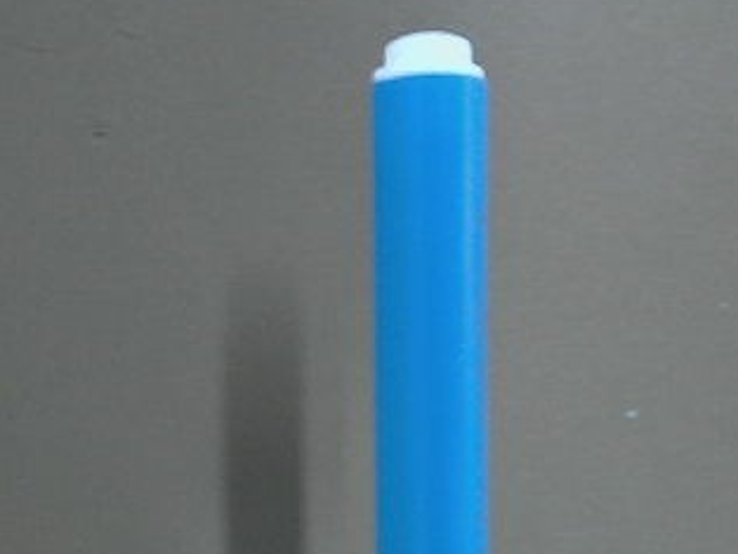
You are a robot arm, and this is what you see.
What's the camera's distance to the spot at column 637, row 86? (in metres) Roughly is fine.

0.23 m or so.

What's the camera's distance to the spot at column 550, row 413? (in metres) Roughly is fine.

0.23 m or so.

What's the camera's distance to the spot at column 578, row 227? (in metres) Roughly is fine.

0.23 m or so.

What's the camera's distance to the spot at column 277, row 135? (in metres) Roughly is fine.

0.23 m or so.

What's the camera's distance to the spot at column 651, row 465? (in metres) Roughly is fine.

0.23 m or so.

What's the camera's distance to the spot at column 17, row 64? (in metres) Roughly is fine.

0.22 m or so.

